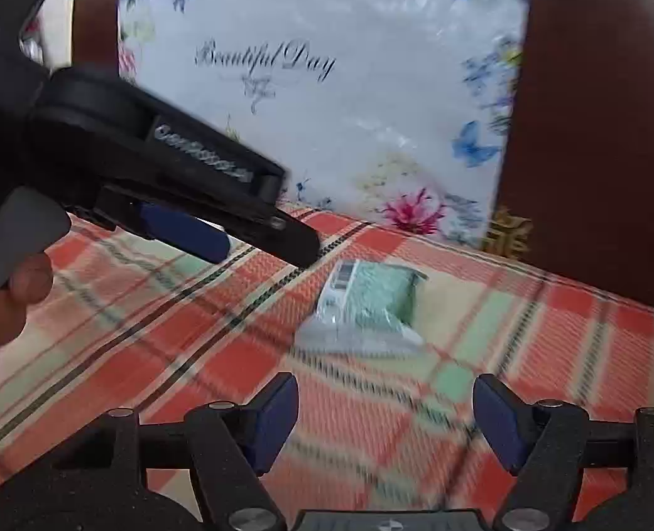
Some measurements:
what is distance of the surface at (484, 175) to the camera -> Depth: 34.0 cm.
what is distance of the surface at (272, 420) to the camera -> Depth: 10.4 cm.
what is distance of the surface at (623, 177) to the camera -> Depth: 28.3 cm.
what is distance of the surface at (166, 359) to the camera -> Depth: 25.9 cm.
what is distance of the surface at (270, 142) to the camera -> Depth: 42.8 cm.
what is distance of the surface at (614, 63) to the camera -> Depth: 25.5 cm.
